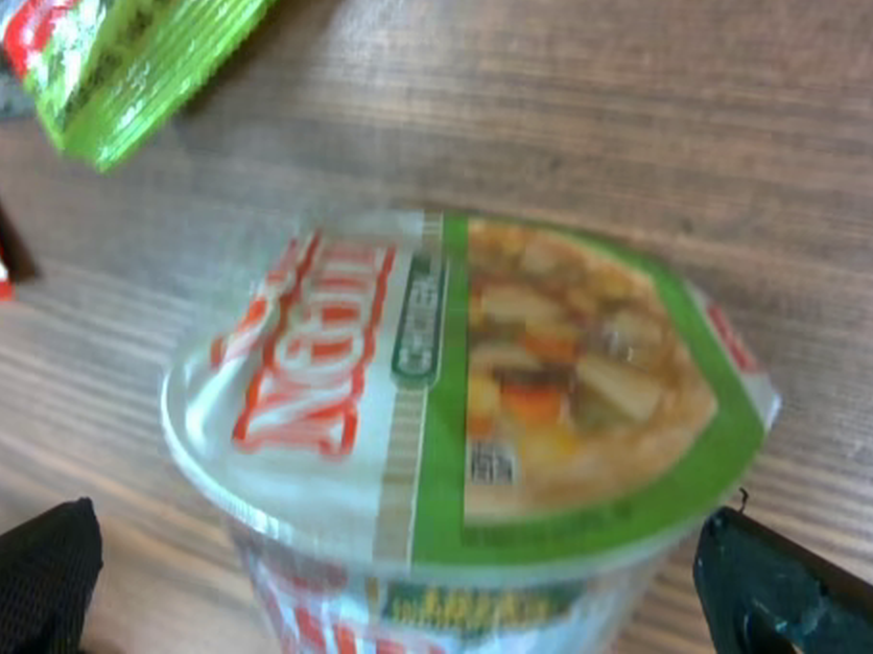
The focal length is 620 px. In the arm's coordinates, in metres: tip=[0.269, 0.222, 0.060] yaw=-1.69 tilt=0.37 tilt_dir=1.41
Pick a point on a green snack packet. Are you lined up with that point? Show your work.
Green snack packet: at (119, 31)
Spot straight below the gripper: (503, 339)
Error right in the picture ≈ -0.079 m
Error up in the picture ≈ 0.071 m
Picture right, in the arm's axes = (cos(yaw), sin(yaw)) = (cos(-1.69), sin(-1.69)) = (-0.119, -0.993)
Picture up, in the arm's axes = (-sin(yaw), cos(yaw)) = (0.993, -0.119)
Move = error right × picture right + error up × picture up = -0.079 × (-0.119, -0.993) + 0.071 × (0.993, -0.119) = (0.080, 0.070) m
Goal = tip + move = (0.269, 0.222) + (0.080, 0.070) = (0.349, 0.292) m
Length of the move = √(0.080² + 0.070²) = 0.106 m
Lined up (within 0.02 m)? 0.106 ≥ 0.02, so no
